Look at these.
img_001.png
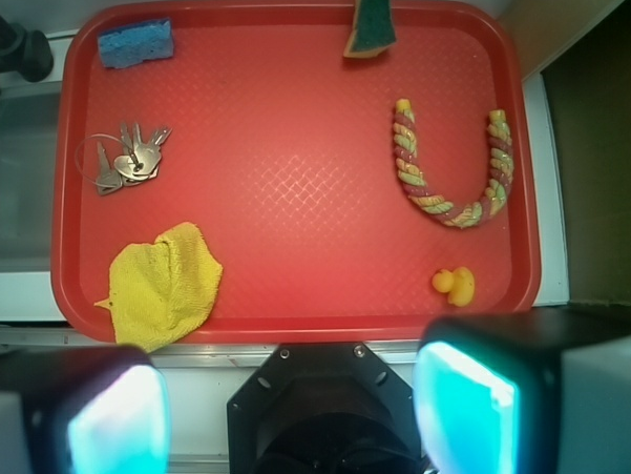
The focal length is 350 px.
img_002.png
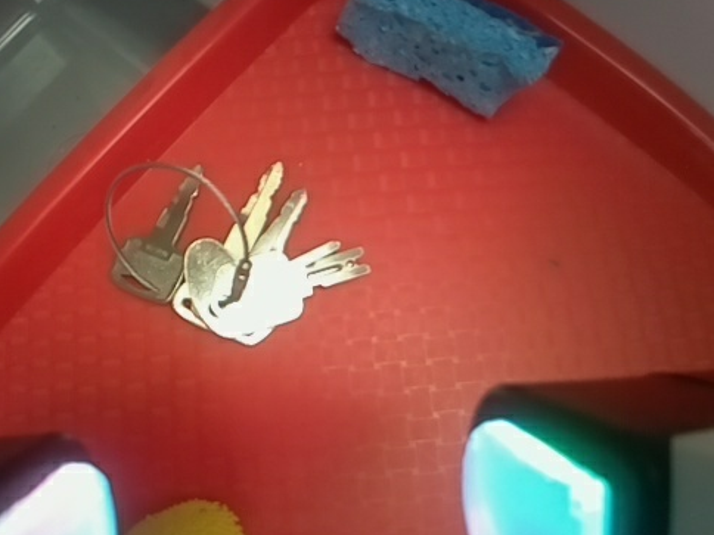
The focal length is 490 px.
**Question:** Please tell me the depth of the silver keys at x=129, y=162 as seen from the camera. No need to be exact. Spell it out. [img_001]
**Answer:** Twenty-eight centimetres

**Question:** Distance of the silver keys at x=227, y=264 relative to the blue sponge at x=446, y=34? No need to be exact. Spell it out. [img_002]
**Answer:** Ten centimetres

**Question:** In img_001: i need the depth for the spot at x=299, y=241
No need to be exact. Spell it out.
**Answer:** Twenty-nine centimetres

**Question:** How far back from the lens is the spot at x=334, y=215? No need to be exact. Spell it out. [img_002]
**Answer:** Sixteen centimetres

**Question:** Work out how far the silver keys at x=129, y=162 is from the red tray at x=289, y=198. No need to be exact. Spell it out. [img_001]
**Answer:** Fourteen centimetres

